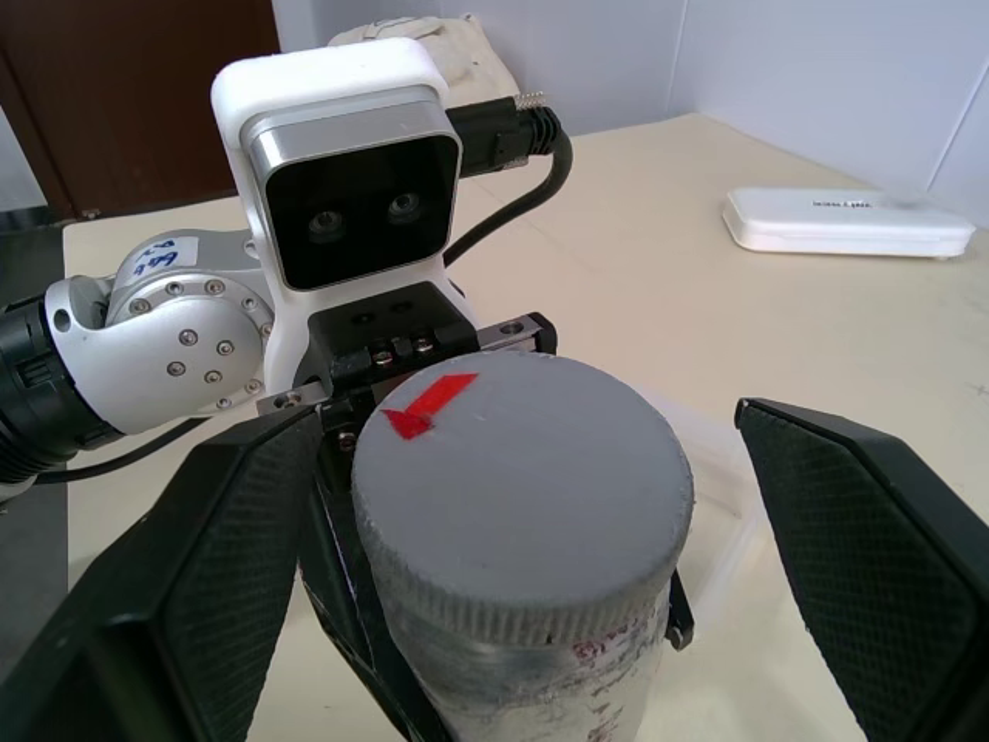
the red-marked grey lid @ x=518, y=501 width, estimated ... 4.7 cm.
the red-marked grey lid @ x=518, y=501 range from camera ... 8.1 cm.
